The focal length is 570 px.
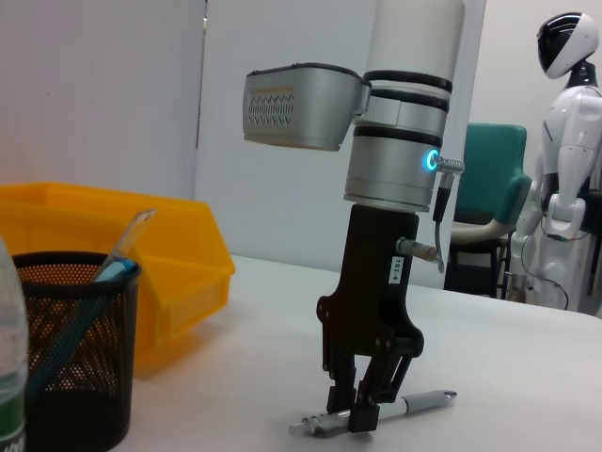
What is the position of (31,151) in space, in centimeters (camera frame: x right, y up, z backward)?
(-26.0, 7.6, -57.2)

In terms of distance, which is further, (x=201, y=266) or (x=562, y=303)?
(x=562, y=303)

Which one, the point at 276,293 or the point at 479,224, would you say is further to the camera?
the point at 479,224

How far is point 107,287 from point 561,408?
362 mm

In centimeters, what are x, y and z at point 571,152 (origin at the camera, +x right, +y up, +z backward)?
(83.8, 23.0, -175.2)

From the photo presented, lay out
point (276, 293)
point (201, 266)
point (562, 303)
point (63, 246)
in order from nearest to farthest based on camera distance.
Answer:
point (63, 246) < point (201, 266) < point (276, 293) < point (562, 303)

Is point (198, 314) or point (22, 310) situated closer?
point (22, 310)

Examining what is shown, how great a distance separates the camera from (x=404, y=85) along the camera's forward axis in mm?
322

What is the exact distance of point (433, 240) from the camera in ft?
2.681

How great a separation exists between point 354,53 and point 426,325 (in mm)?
399

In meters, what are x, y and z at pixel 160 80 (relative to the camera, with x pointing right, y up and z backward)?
(-0.179, 0.198, -0.771)

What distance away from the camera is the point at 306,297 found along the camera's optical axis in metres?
0.703

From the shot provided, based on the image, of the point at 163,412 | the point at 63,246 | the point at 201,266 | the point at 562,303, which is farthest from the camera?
the point at 562,303

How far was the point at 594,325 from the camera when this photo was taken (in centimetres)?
69.8

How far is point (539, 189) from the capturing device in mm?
2084

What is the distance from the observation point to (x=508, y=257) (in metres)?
2.476

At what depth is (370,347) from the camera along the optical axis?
34.4 cm

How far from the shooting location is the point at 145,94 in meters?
0.744

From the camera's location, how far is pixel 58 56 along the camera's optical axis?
58.7 centimetres

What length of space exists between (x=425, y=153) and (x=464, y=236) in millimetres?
1302

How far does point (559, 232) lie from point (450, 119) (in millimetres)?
1137

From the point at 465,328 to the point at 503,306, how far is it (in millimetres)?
132

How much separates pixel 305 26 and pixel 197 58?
168 millimetres
